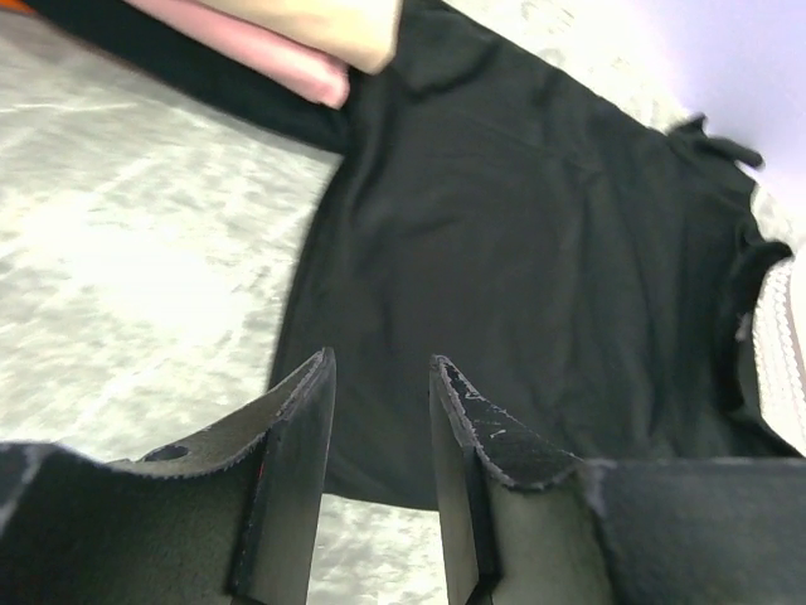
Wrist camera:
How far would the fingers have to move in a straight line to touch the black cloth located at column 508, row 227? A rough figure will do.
0.34 m
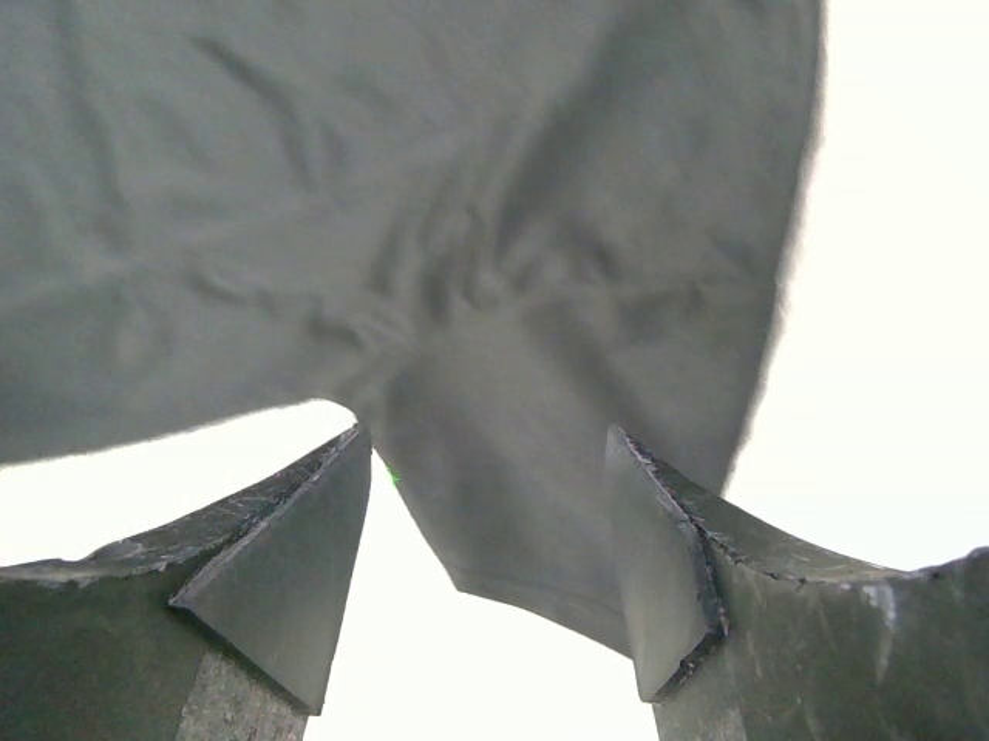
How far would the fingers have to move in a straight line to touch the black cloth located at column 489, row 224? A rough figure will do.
0.12 m
